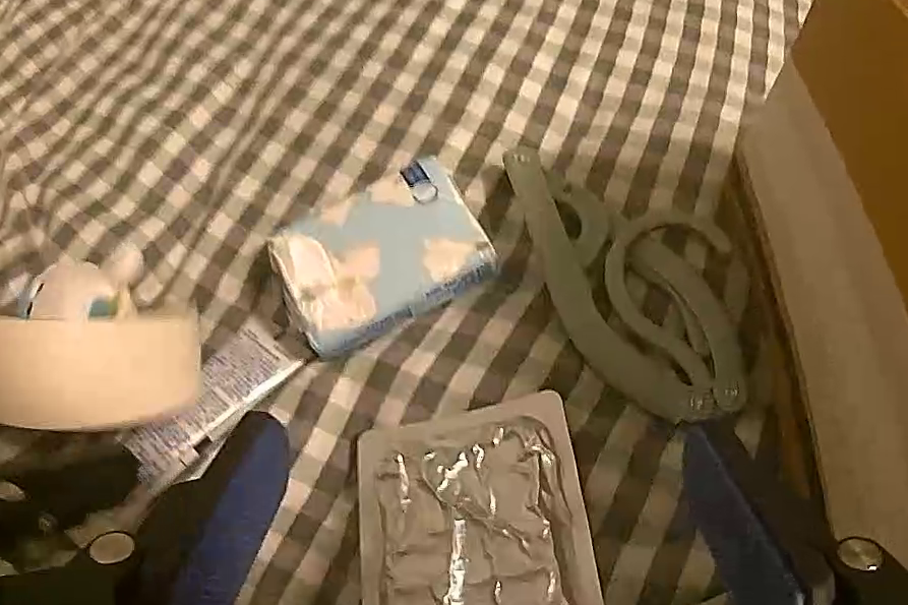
**Question:** To approach the small tube at [225, 388], should a gripper at the image's centre head left or right in the picture?
**Answer:** Left

**Question:** With pixel x growing to the right, is the x of the small tube at [225, 388] minus the x of the blue tissue pack at [387, 266] positive or negative?
**Answer:** Negative

